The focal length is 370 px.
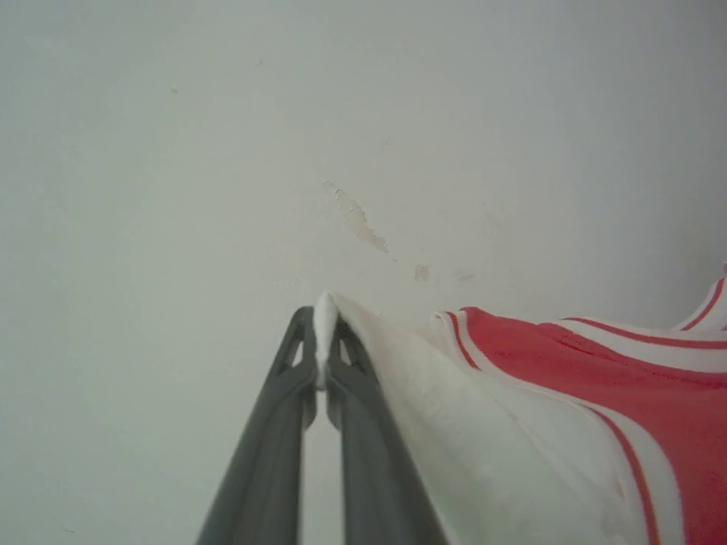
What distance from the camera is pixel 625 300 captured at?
423mm

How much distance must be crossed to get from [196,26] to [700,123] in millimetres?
621

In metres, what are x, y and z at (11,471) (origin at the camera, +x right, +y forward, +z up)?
(-0.281, 0.268, -0.161)

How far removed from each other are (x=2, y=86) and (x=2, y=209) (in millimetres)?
127

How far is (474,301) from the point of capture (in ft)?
1.302

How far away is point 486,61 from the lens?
444 millimetres

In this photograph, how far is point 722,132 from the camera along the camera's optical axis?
0.488 meters

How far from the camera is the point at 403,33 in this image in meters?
0.431

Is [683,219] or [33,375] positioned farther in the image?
[683,219]

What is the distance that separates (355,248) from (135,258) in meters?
0.209

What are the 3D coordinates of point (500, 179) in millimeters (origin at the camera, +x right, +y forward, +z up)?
(151, 424, 104)

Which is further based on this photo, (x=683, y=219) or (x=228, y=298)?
(x=683, y=219)

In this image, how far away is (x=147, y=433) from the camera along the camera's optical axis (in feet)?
0.977

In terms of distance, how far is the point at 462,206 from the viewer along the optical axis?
409 mm

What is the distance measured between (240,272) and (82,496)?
0.222 meters

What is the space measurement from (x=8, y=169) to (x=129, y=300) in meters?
0.171

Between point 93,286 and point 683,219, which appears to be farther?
point 683,219

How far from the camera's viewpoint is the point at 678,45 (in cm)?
50.1

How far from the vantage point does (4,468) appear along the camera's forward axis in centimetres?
26.8

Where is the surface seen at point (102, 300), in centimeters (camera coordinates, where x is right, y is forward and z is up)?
(-23.4, 31.5, -2.5)

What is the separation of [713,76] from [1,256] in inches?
33.63
